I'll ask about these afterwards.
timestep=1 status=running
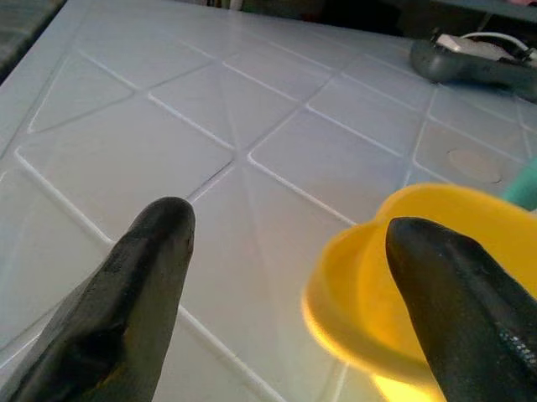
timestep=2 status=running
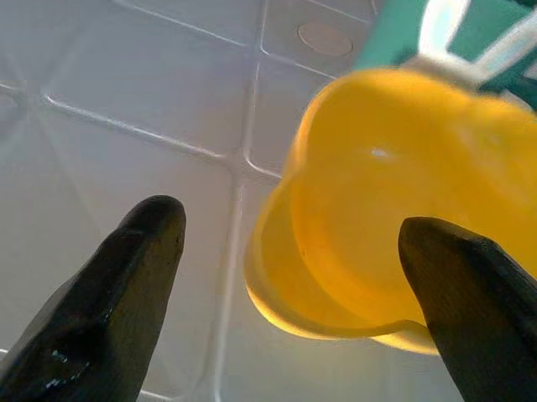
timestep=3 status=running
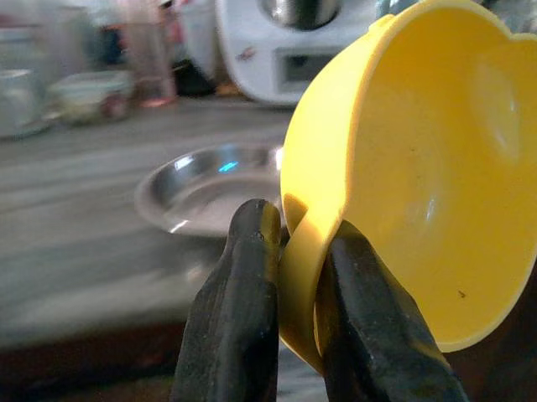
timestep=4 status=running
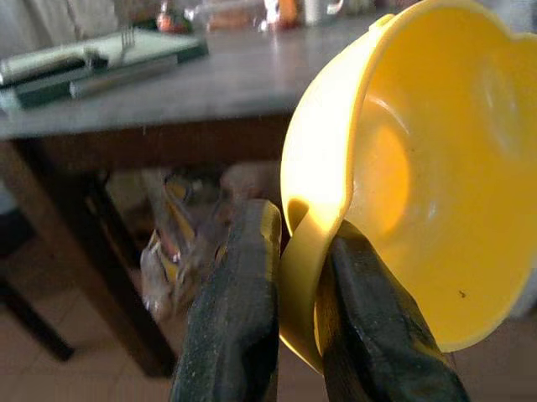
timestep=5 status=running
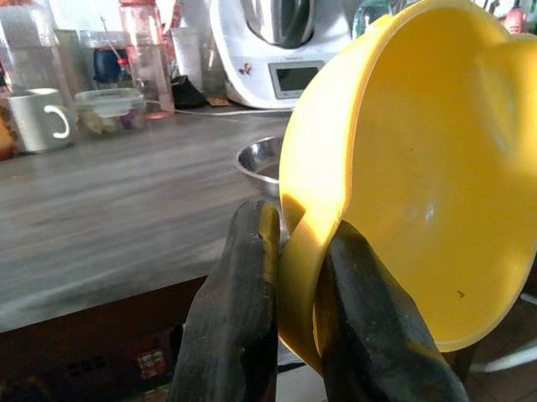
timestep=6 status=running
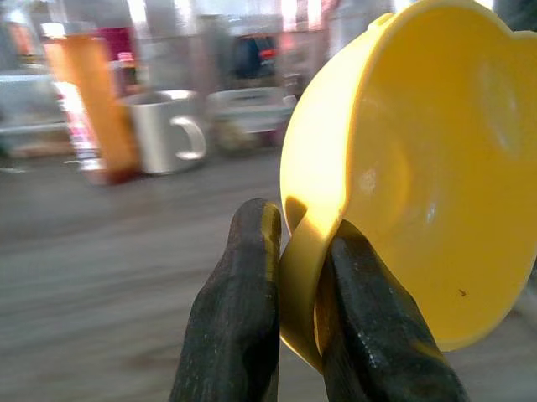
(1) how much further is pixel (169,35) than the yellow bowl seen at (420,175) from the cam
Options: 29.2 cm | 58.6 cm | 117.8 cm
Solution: 29.2 cm
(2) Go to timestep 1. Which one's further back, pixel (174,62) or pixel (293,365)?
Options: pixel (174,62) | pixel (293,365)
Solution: pixel (174,62)
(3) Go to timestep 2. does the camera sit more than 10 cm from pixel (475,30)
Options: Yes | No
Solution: Yes
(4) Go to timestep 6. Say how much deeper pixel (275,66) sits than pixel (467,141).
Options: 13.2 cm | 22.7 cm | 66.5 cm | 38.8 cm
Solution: 38.8 cm
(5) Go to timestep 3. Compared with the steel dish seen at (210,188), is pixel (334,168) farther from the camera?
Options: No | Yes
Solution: No
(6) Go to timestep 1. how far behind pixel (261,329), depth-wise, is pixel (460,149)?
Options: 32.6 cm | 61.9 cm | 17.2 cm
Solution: 17.2 cm
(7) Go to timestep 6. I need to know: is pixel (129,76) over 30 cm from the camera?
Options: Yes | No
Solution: Yes
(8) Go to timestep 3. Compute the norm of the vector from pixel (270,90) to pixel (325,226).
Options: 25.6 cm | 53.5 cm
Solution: 53.5 cm
